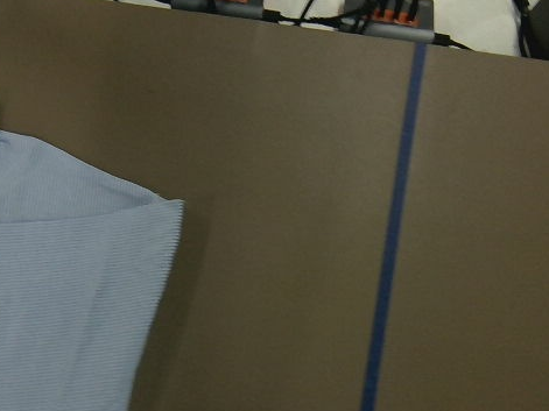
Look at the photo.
**Guess how far the spot at column 251, row 182 is from the lens. [centimetres] Just the number.**
43.1

**i need the depth for the spot at column 338, row 342
[centimetres] Just the number.**
40.0

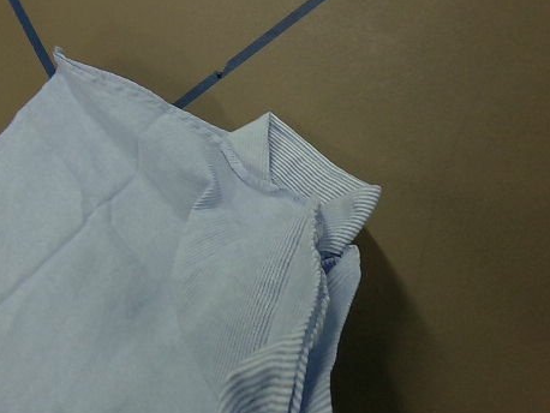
**Guess how far the spot at column 521, row 255 is from the lens. [centimetres] Just the number.**
35.6

**i need the depth for the spot at column 426, row 166
[centimetres] Just the number.**
39.0

